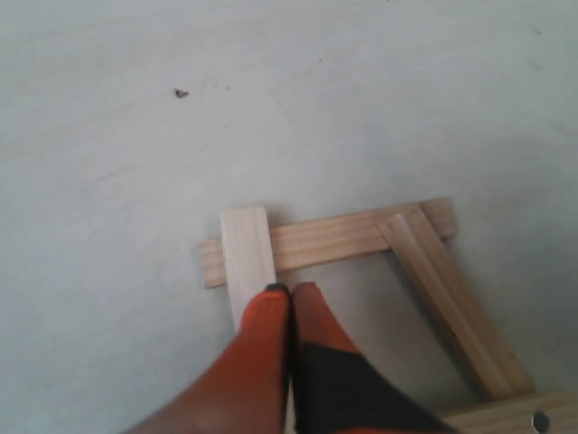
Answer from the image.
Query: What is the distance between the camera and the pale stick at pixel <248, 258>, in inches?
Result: about 6.6 inches
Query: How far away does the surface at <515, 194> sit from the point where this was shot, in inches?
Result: about 8.4 inches
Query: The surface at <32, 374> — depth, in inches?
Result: about 5.8 inches
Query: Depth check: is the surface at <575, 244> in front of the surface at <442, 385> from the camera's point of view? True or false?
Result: false
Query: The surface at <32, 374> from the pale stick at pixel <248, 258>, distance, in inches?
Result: about 3.2 inches
